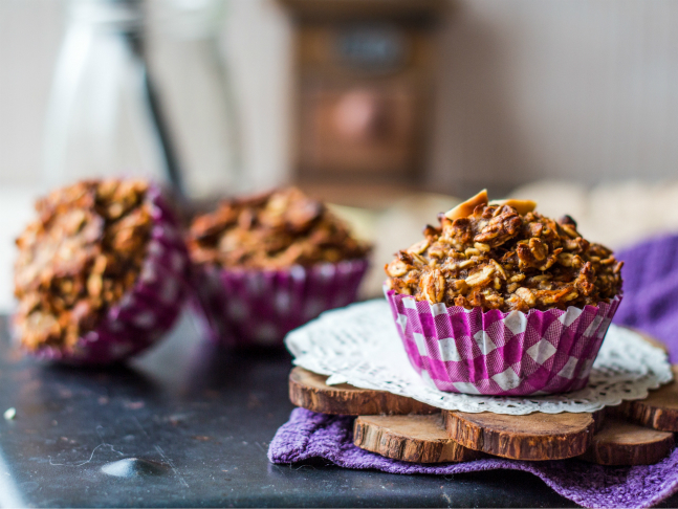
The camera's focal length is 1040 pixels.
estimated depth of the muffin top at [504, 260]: 0.311 m.
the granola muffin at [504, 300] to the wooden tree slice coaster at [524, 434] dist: 0.041 m.
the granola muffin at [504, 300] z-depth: 0.306 m.
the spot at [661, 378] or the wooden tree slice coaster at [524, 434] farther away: The spot at [661, 378].
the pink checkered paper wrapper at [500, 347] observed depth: 0.307 m.
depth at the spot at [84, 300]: 0.386 m.
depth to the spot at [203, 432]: 0.332 m.
